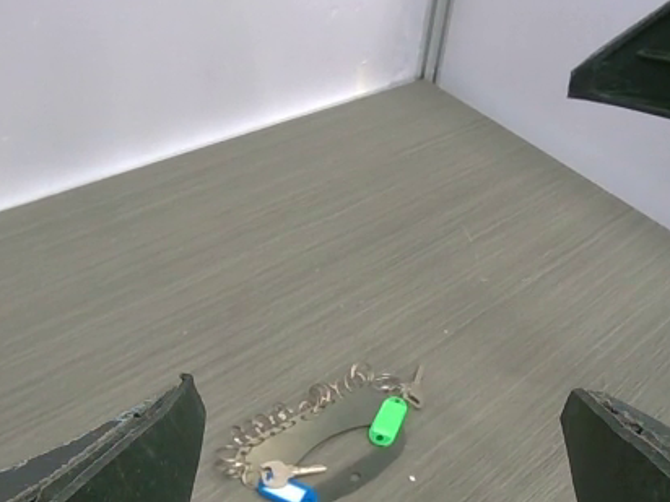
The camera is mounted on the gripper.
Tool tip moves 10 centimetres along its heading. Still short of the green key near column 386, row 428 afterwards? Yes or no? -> yes
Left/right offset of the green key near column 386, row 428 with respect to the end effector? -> 0.9 centimetres to the left
